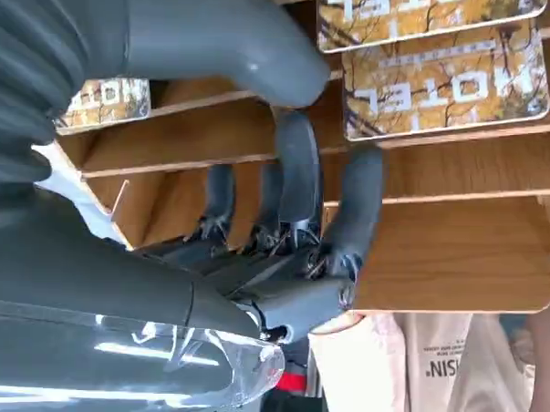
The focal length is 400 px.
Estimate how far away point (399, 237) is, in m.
0.201
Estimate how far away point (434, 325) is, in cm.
59.8
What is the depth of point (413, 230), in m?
0.200
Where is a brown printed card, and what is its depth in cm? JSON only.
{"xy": [462, 79], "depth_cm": 11.5}
